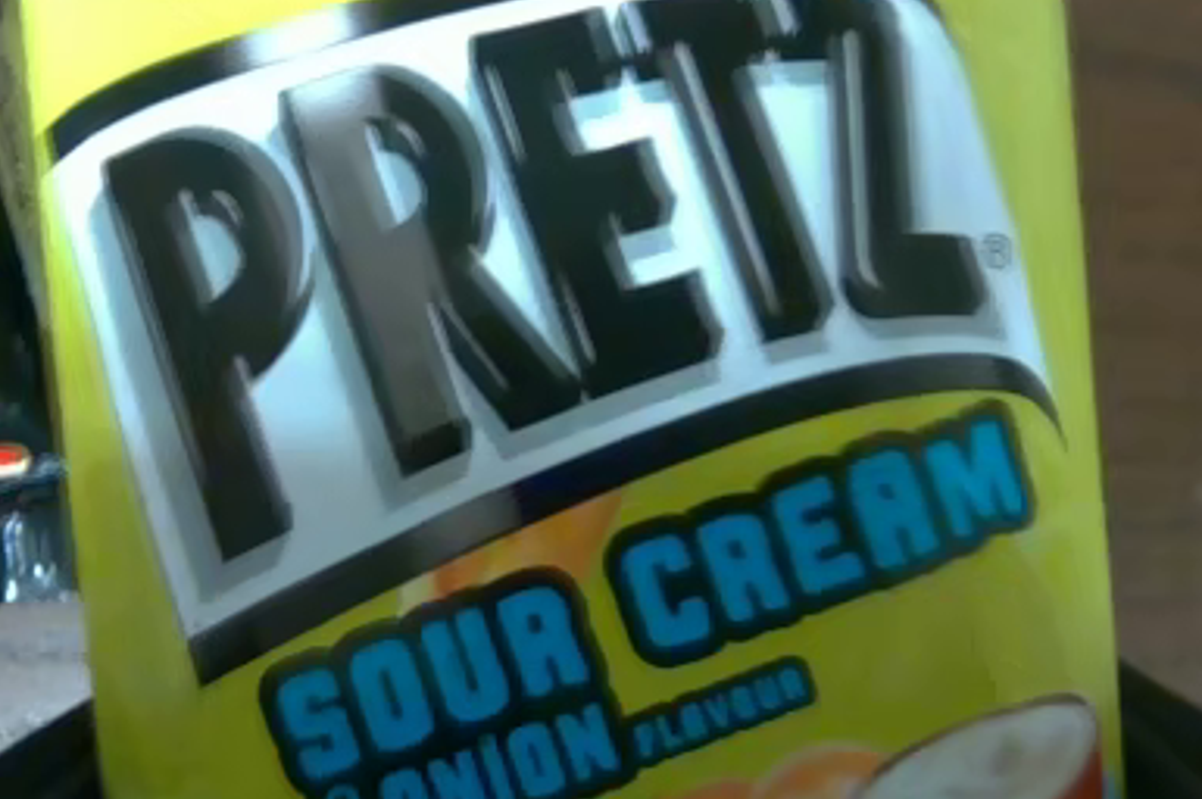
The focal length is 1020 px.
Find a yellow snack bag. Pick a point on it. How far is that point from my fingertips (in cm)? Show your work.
Where the fingertips would meet: pixel (609, 732), depth ≈ 9.5 cm
Yellow snack bag: pixel (554, 117), depth ≈ 6.3 cm
Forward = object depth − fingertip depth = 6.3 − 9.5 = -3.2 cm
Right of the fingertips ≈ -0.3 cm
Down from the fingertips ≈ -5.0 cm
Distance = √(forward² + right² + down²) = √((-3.2)² + (-0.3)² + (-5.0)²) = 5.9 cm
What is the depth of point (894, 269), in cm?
6.5
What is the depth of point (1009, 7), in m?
0.066
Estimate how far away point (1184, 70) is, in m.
0.101
